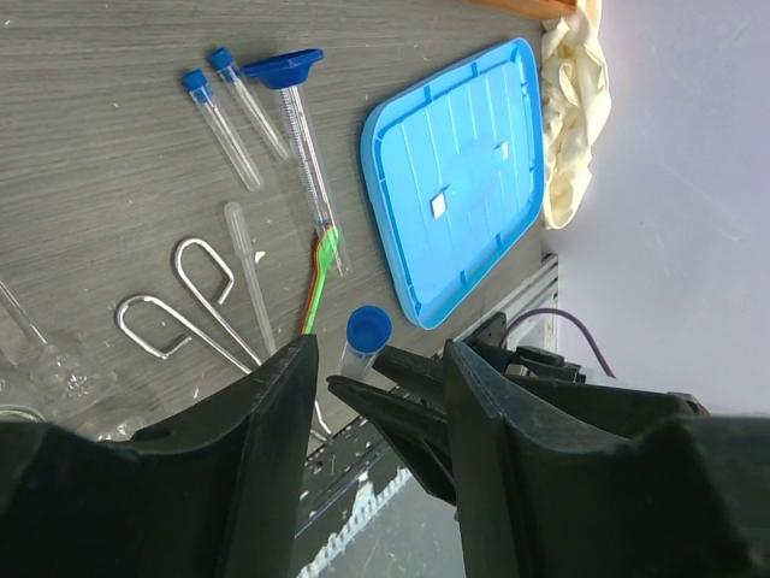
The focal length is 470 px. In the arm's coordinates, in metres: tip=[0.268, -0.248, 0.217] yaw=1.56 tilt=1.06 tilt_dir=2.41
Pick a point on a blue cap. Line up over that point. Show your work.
Blue cap: pixel (369, 328)
Where the gripper would land: (117, 279)
Gap right in the image ≈ -0.011 m (measured in the arm's xy plane; from this camera angle, the point appears right of the landing spot)
Gap up in the image ≈ 0.009 m (measured in the arm's xy plane; from this camera angle, the point appears below the landing spot)
Image right, in the arm's axes = (cos(yaw), sin(yaw)) = (cos(1.56), sin(1.56)) = (0.011, 1.000)
Image up, in the arm's axes = (-sin(yaw), cos(yaw)) = (-1.000, 0.011)
Move = gap right × image right + gap up × image up = -0.011 × (0.011, 1.000) + 0.009 × (-1.000, 0.011) = (-0.009, -0.011) m
New position = tip + move = (0.268, -0.248) + (-0.009, -0.011) = (0.259, -0.259) m
Length of the move = √((-0.009)² + (-0.011)²) = 0.014 m
Lined up already (within 0.02 m)? 0.014 < 0.02, so yes
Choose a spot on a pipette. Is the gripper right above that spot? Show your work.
Pipette: pixel (234, 211)
Where the gripper would land: (117, 279)
Gap right in the image ≈ 0.073 m
Gap up in the image ≈ 0.040 m
Image right, in the arm's axes = (cos(yaw), sin(yaw)) = (cos(1.56), sin(1.56)) = (0.011, 1.000)
Image up, in the arm's axes = (-sin(yaw), cos(yaw)) = (-1.000, 0.011)
Move = gap right × image right + gap up × image up = 0.073 × (0.011, 1.000) + 0.040 × (-1.000, 0.011) = (-0.039, 0.073) m
New position = tip + move = (0.268, -0.248) + (-0.039, 0.073) = (0.229, -0.175) m
Length of the move = √((-0.039)² + 0.073²) = 0.083 m
Lined up (within 0.02 m)? 0.083 ≥ 0.02, so no
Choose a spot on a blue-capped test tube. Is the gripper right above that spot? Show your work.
Blue-capped test tube: pixel (194, 81)
Where the gripper would land: (117, 279)
Gap right in the image ≈ 0.046 m
Gap up in the image ≈ 0.118 m
Image right, in the arm's axes = (cos(yaw), sin(yaw)) = (cos(1.56), sin(1.56)) = (0.011, 1.000)
Image up, in the arm's axes = (-sin(yaw), cos(yaw)) = (-1.000, 0.011)
Move = gap right × image right + gap up × image up = 0.046 × (0.011, 1.000) + 0.118 × (-1.000, 0.011) = (-0.117, 0.047) m
New position = tip + move = (0.268, -0.248) + (-0.117, 0.047) = (0.151, -0.201) m
Length of the move = √((-0.117)² + 0.047²) = 0.126 m
Lined up (within 0.02 m)? 0.126 ≥ 0.02, so no
